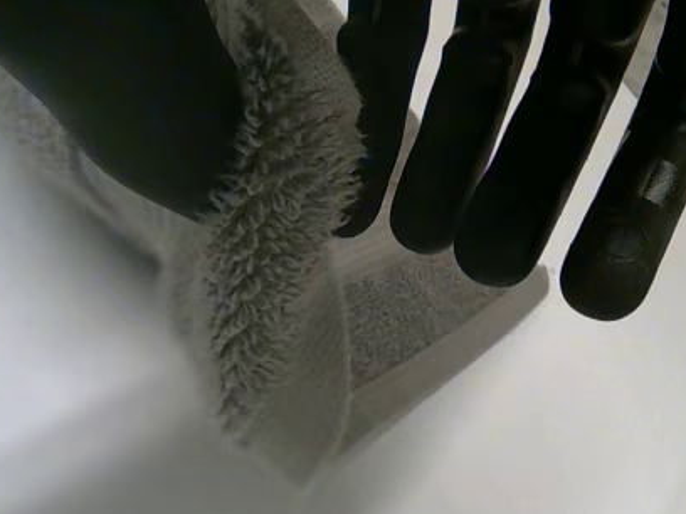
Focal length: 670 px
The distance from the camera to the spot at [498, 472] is 0.304 m.
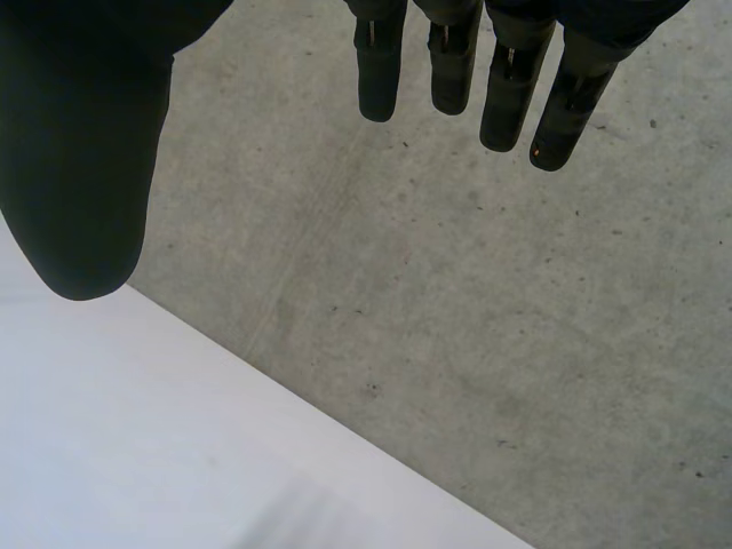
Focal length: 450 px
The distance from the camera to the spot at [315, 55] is 0.715 m.
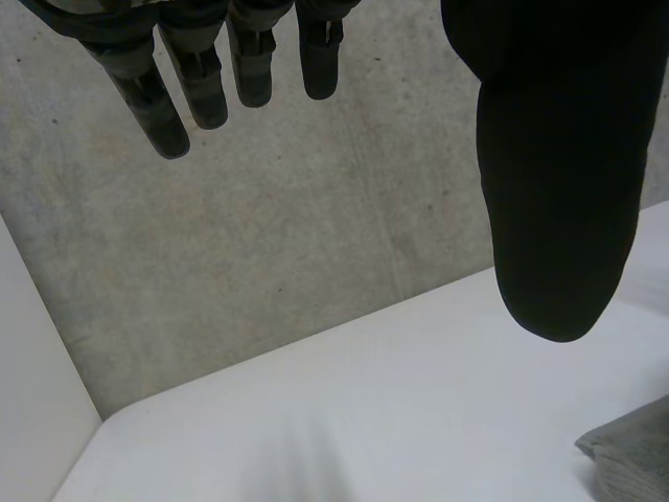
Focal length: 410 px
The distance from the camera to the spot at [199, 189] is 0.678 m.
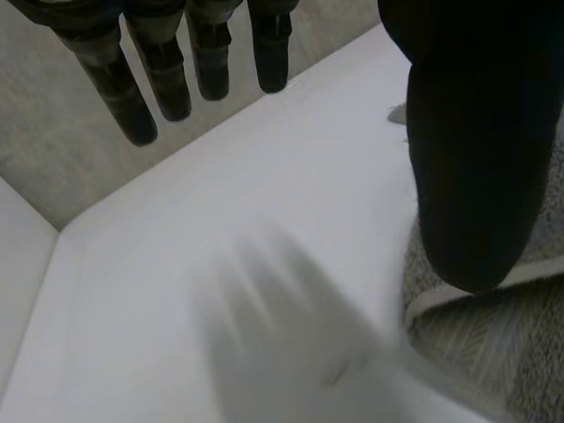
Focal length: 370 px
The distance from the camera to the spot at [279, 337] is 0.235 m.
